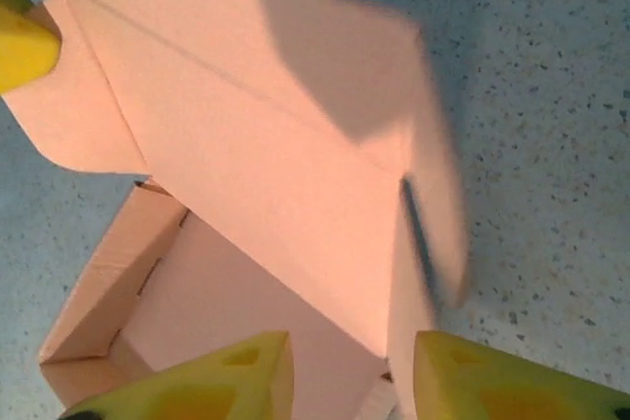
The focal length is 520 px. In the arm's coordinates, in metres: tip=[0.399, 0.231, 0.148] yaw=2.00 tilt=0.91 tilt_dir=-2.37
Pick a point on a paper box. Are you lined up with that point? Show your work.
Paper box: pixel (274, 99)
Where the gripper would land, going straight down: (487, 364)
Gap right in the image ≈ -0.021 m
Gap up in the image ≈ 0.060 m
Image right, in the arm's axes = (cos(yaw), sin(yaw)) = (cos(2.00), sin(2.00)) = (-0.416, 0.909)
Image up, in the arm's axes = (-sin(yaw), cos(yaw)) = (-0.909, -0.416)
Move = gap right × image right + gap up × image up = -0.021 × (-0.416, 0.909) + 0.060 × (-0.909, -0.416) = (-0.046, -0.044) m
New position = tip + move = (0.399, 0.231) + (-0.046, -0.044) = (0.353, 0.187) m
Length of the move = √((-0.046)² + (-0.044)²) = 0.064 m
Lined up (within 0.02 m)? 0.064 ≥ 0.02, so no
